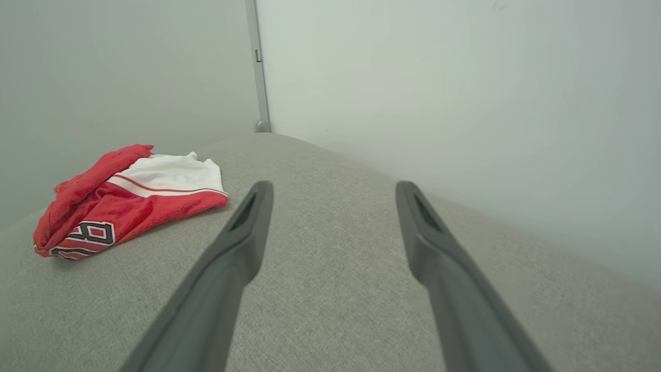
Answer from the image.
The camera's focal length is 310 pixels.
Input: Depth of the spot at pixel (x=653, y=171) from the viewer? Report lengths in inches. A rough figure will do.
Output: about 16 in
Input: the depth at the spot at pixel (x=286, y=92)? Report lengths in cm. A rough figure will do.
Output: about 92 cm
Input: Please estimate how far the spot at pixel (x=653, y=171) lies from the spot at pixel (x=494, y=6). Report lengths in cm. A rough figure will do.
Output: about 34 cm
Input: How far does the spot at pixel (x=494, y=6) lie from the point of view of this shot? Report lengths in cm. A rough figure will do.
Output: about 48 cm
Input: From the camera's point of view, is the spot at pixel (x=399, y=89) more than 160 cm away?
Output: nope
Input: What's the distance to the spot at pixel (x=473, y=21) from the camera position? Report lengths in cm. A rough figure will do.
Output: about 50 cm
